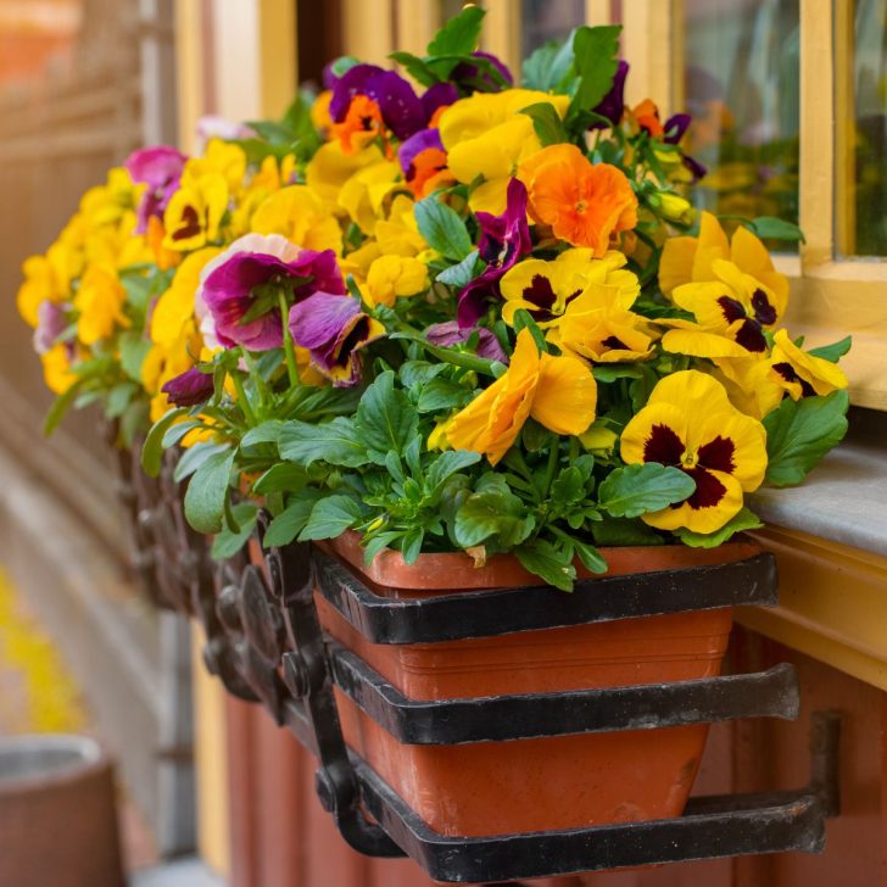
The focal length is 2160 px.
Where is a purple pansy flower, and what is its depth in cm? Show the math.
Pixel: (496, 252)
Edges: (466, 328), (523, 183)
Apparent size = sqrt((523 - 466)^2 + (328 - 183)^2) = 156 px
Actual size: about 6.5 cm
Distance = focal length * actual size / apparent size = 2160 * 6.5 / 156 = 90.0 cm
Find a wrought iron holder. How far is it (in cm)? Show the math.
Pixel: (390, 826)
Edges: (210, 646), (833, 777)
Apparent size = sqrt((833 - 210)^2 + (777 - 646)^2) = 637 px
Actual size: about 26.0 cm
Distance = focal length * actual size / apparent size = 2160 * 26.0 / 637 = 88.2 cm
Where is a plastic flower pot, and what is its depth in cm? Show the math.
Pixel: (530, 669)
Edges: (336, 695), (717, 673)
Apparent size = sqrt((717 - 336)^2 + (695 - 673)^2) = 382 px
Actual size: about 15.4 cm
Distance = focal length * actual size / apparent size = 2160 * 15.4 / 382 = 87.1 cm
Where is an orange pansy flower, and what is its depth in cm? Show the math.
Pixel: (579, 196)
Edges: (524, 161), (630, 229)
Apparent size = sqrt((630 - 524)^2 + (229 - 161)^2) = 126 px
Actual size: about 5.3 cm
Distance = focal length * actual size / apparent size = 2160 * 5.3 / 126 = 90.9 cm
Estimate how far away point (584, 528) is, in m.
0.864
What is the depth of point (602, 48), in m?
0.966
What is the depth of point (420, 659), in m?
0.852
